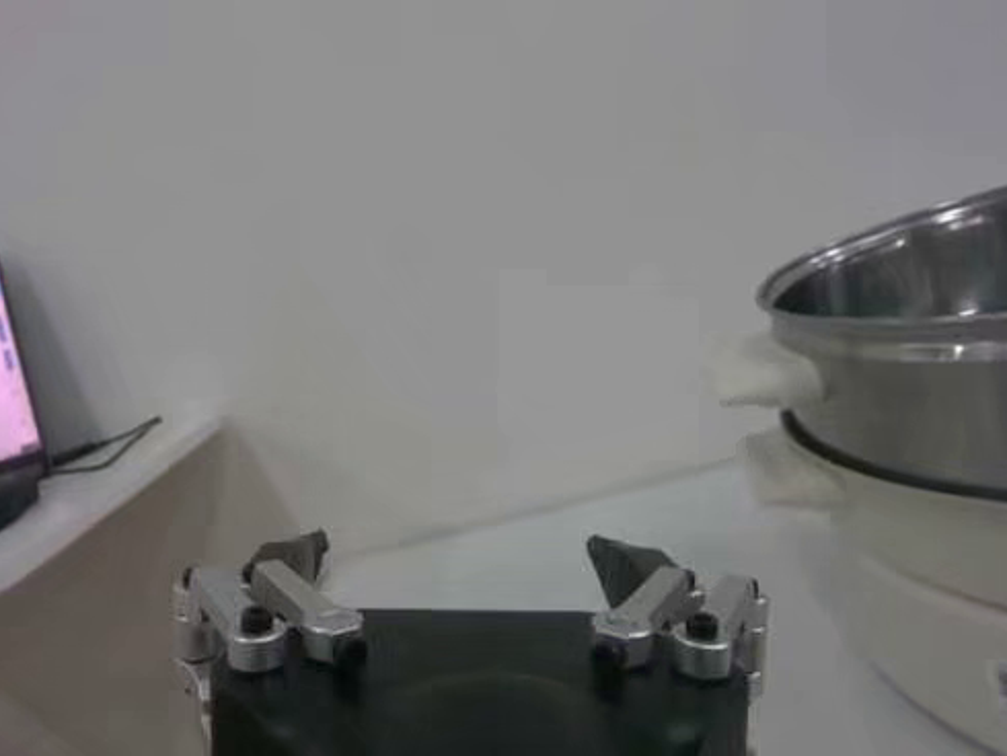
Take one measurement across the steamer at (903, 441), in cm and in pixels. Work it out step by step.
True size ~ 28.0 cm
Endpoints: (903, 216), (903, 693)
Apparent size = 693 - 216 = 477 px
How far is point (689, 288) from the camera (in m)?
0.644
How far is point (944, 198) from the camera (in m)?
0.588
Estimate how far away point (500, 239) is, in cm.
66.1
